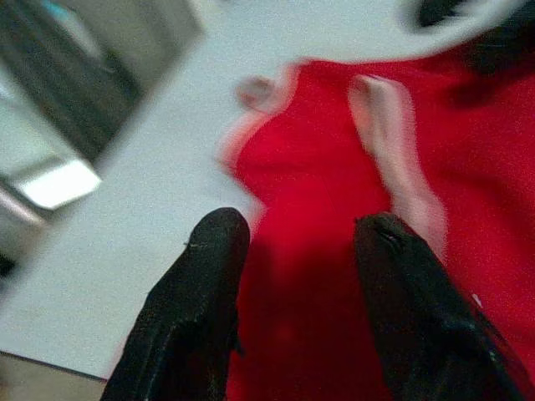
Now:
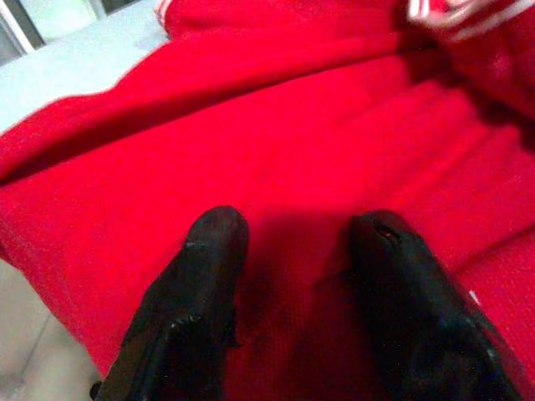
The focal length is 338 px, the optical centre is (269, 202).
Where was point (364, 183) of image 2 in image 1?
hidden
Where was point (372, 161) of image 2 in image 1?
hidden
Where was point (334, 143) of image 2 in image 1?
hidden
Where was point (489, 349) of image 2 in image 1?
on the gripper
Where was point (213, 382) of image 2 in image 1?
on the gripper
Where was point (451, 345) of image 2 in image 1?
on the gripper
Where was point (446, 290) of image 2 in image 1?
on the gripper
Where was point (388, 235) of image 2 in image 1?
on the gripper
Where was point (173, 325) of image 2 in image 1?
on the gripper
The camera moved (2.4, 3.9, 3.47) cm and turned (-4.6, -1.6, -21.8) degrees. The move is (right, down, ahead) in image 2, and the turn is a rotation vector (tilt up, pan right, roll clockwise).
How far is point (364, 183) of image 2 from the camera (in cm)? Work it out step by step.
Match in image 1: hidden, so can't triangulate
Estimated depth ≈ 10.6 cm
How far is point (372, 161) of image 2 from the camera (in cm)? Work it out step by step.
Match in image 1: hidden, so can't triangulate
Estimated depth ≈ 11.1 cm
